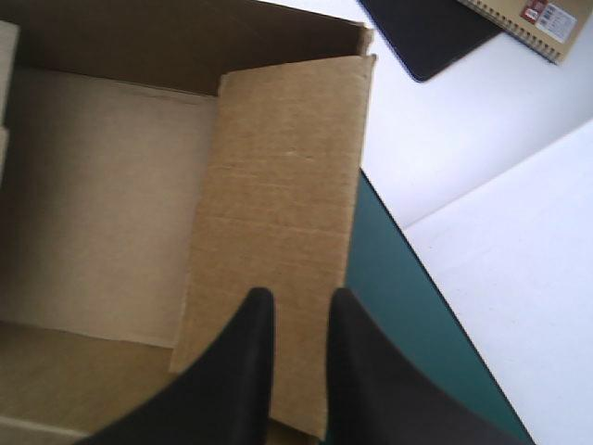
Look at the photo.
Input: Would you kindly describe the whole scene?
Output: An open, empty-looking brown cardboard box fills the left side of the view, with one flap folded outward. To the right are white surfaces, a strip of dark teal, a flat black item and part of a wire-bound pad. Two dark gripper fingers reach in from the bottom edge.
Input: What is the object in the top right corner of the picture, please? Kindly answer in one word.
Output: Notebook
Input: Along the viewing direction, how far away is the surface at (50, 291)? Report lengths in centimeters. Tell me briefly.
Output: Around 30.7 centimeters.
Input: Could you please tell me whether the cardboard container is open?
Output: Yes, it's open.
